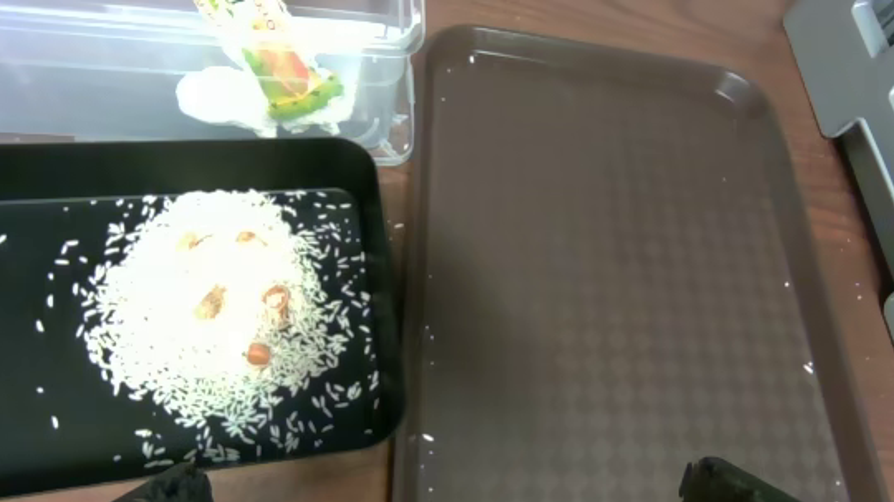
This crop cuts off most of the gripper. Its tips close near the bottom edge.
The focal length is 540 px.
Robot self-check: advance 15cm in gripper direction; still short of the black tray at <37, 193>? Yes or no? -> yes
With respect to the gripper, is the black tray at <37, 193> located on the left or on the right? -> left
